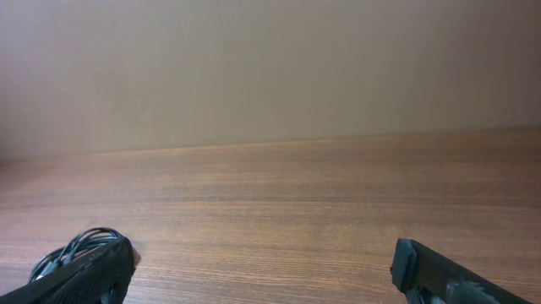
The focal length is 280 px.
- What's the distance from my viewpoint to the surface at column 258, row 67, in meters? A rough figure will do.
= 0.58
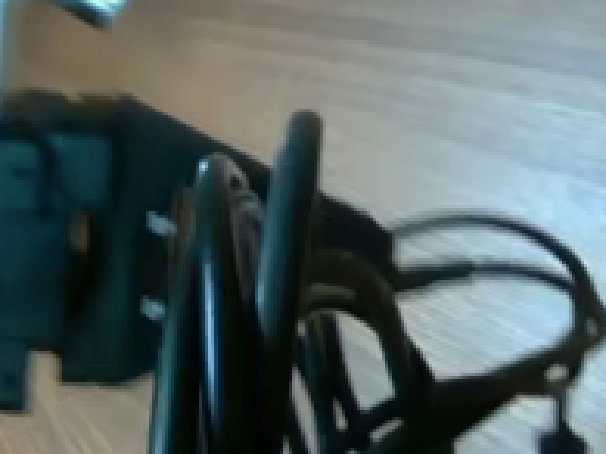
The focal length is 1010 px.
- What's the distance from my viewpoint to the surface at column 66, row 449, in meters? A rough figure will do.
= 0.56
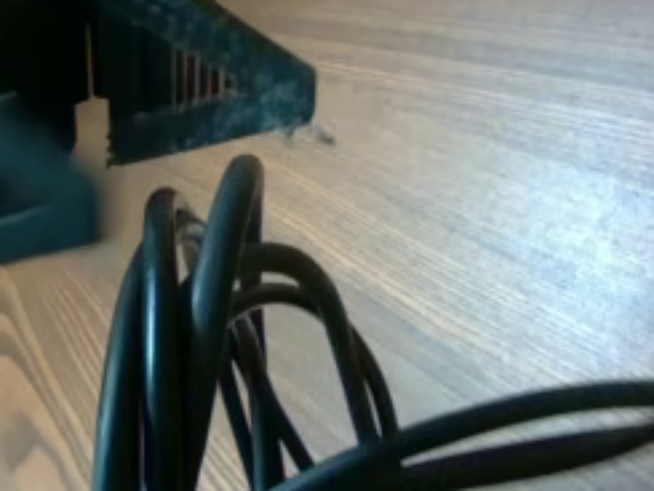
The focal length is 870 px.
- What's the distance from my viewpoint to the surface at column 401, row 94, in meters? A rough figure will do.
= 0.53
